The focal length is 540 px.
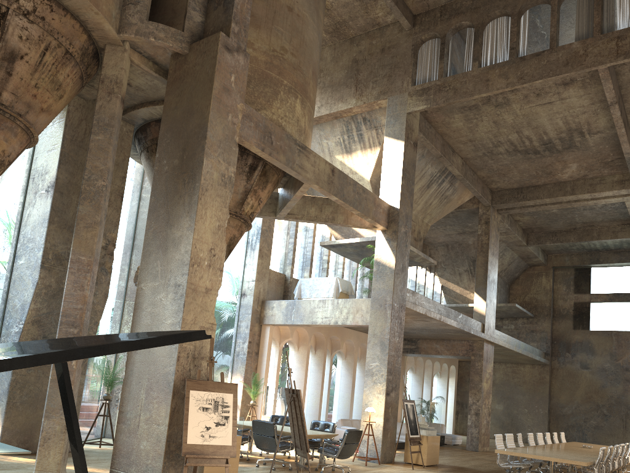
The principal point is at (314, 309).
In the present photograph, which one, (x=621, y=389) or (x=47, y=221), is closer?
(x=47, y=221)

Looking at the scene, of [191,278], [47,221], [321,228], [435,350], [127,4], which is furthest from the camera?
[321,228]

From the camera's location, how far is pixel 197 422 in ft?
22.1

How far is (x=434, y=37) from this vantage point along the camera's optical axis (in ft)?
46.1

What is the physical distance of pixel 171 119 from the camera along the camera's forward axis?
8.06 m

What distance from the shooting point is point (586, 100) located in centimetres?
1355

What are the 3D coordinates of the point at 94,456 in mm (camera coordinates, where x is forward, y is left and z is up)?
(9674, 3946, -2627)

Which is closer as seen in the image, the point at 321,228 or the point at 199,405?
the point at 199,405

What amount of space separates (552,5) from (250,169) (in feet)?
25.8

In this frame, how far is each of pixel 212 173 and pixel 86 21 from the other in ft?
9.14

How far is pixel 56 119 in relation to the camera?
32.0 feet

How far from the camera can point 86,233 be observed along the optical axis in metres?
7.67

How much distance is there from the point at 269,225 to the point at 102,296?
7.30m

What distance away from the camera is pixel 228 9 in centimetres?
803

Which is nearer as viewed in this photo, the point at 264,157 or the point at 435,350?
the point at 264,157

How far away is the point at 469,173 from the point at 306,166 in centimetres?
906

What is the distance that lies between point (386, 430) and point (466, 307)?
47.6 feet

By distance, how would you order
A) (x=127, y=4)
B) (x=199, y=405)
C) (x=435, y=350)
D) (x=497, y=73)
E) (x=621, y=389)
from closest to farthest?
(x=199, y=405) → (x=127, y=4) → (x=497, y=73) → (x=435, y=350) → (x=621, y=389)

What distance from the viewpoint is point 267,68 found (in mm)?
10187

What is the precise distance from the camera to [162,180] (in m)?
7.93

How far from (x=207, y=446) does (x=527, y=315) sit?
75.5ft

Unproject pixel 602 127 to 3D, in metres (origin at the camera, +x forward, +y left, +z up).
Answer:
(14.77, -7.86, 4.96)

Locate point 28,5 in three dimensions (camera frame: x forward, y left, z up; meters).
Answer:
(7.01, 3.71, 3.94)
